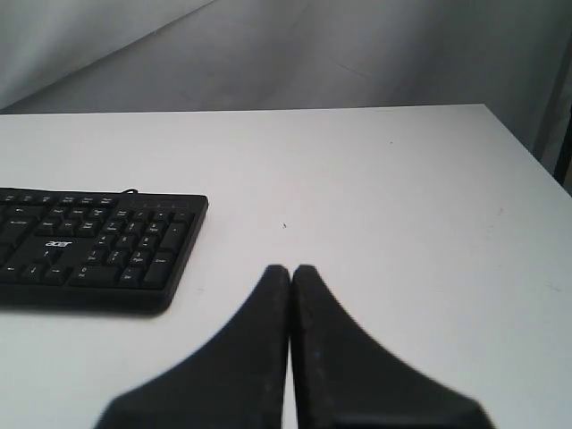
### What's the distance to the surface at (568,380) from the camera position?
The depth is 28.0 cm.

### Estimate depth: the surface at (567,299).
Roughly 33.7 cm.

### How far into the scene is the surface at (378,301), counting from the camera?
The surface at (378,301) sits about 33.8 cm away.

